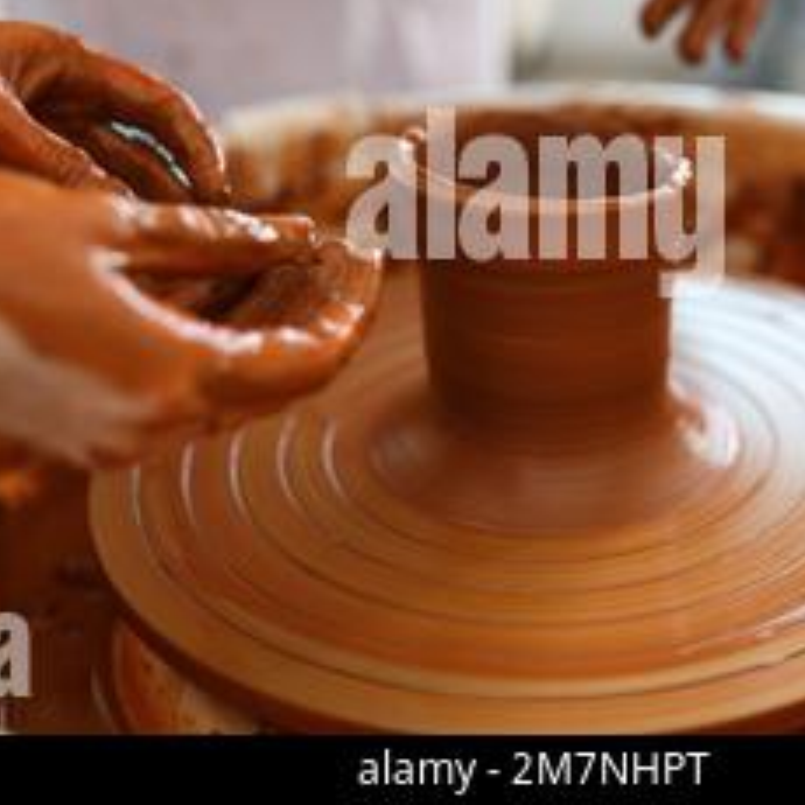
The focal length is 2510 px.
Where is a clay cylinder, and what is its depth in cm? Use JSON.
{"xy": [547, 285], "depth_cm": 80.1}
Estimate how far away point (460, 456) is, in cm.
82.2
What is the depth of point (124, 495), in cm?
81.9
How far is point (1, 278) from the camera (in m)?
0.631
